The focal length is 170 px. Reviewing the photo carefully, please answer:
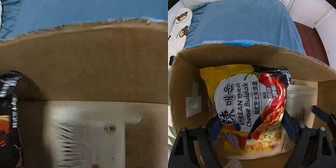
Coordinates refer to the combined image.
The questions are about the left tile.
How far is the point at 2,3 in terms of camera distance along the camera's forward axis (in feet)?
3.959

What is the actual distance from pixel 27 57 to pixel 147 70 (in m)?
0.091

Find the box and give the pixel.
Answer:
(137, 61)

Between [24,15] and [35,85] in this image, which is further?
[24,15]

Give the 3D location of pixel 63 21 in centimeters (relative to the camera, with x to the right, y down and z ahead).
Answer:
(-10.0, -32.6, 81.9)

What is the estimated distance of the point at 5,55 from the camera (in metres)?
0.126

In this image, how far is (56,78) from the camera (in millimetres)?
149

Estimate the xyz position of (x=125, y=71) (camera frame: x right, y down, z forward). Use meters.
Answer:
(0.031, -0.010, 0.126)

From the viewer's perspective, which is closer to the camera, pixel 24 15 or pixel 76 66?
pixel 76 66

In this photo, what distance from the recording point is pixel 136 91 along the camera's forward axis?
14.8cm

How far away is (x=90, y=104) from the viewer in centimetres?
17.4

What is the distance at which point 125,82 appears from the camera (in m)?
0.139

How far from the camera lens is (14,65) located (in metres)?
0.138

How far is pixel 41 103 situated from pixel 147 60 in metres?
0.130

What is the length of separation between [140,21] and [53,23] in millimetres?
831

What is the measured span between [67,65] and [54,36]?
3.1cm

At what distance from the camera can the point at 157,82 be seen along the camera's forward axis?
0.130 meters

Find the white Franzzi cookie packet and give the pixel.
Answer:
[96, 157]

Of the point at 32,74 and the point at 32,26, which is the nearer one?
the point at 32,74
